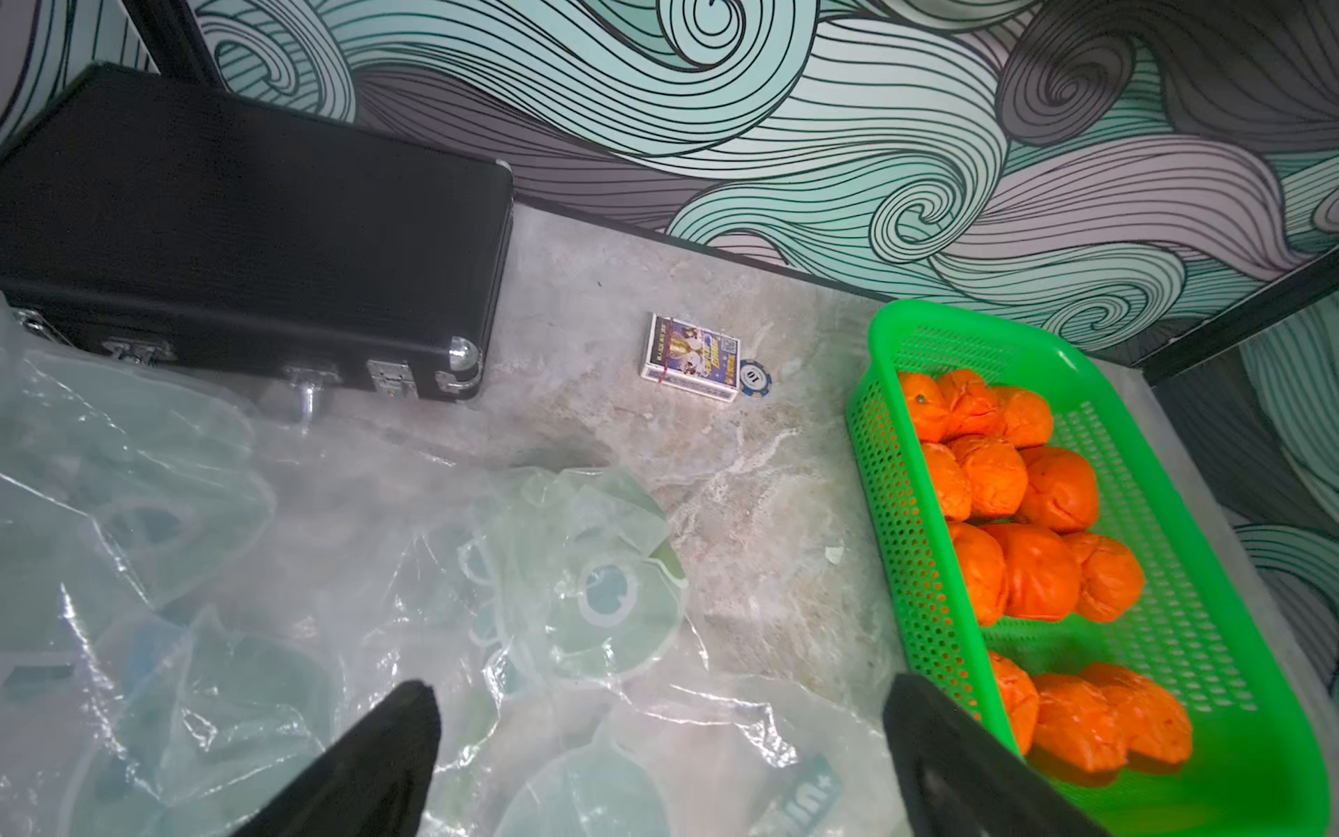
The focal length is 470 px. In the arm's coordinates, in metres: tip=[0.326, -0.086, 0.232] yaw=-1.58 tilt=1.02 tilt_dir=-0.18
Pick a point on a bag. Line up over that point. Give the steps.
Bag: at (579, 602)
Going straight down, the gripper lands at: (560, 709)
Offset right in the picture ≈ 0.005 m
Offset up in the picture ≈ 0.058 m
Picture right, in the arm's axes = (cos(yaw), sin(yaw)) = (cos(-1.58), sin(-1.58)) = (-0.009, -1.000)
Picture up, in the arm's axes = (-sin(yaw), cos(yaw)) = (1.000, -0.009)
Move = offset right × picture right + offset up × picture up = 0.005 × (-0.009, -1.000) + 0.058 × (1.000, -0.009) = (0.058, -0.006) m
Goal = tip + move = (0.326, -0.086) + (0.058, -0.006) = (0.384, -0.092) m
Length of the move = √(0.058² + (-0.006)²) = 0.058 m
Lined up before the move (within 0.02 m)? 0.058 ≥ 0.02, so no
